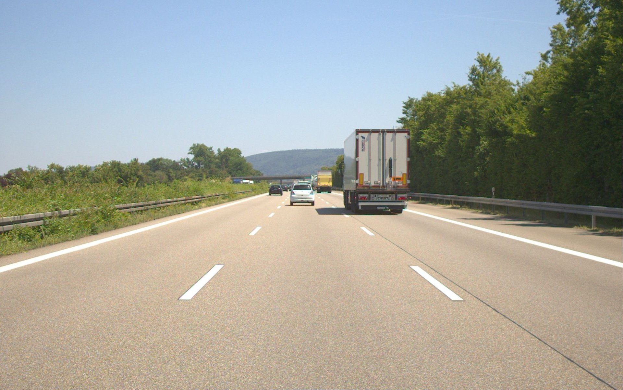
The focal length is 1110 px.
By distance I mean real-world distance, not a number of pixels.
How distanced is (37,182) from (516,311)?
836 inches

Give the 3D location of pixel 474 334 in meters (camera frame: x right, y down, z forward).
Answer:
(1.66, 1.44, 11.18)

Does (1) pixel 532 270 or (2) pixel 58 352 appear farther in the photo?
(1) pixel 532 270

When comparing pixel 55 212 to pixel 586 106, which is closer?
pixel 55 212

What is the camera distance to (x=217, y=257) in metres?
22.1

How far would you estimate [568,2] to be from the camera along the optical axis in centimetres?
4620

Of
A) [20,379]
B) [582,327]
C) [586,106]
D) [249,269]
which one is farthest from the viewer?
[586,106]

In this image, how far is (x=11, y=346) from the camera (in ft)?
33.5

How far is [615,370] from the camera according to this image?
29.7 ft

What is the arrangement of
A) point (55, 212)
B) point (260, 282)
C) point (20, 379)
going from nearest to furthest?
point (20, 379) → point (260, 282) → point (55, 212)

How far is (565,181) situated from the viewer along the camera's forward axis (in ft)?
174

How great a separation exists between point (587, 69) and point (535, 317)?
37.1 metres

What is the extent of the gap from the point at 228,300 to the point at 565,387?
6724mm

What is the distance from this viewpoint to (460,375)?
8823mm

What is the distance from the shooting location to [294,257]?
73.2 ft

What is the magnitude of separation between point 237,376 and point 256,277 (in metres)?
8.94

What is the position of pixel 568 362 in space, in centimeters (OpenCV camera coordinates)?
(221, 145, 952)

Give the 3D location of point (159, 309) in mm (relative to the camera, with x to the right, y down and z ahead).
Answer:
(-1779, 1391, 13194)

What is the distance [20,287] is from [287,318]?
5184mm

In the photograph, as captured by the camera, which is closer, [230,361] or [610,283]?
[230,361]

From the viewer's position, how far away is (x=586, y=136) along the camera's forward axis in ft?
160

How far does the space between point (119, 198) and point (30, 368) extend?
93.4 ft

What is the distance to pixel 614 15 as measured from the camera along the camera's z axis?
44467 mm
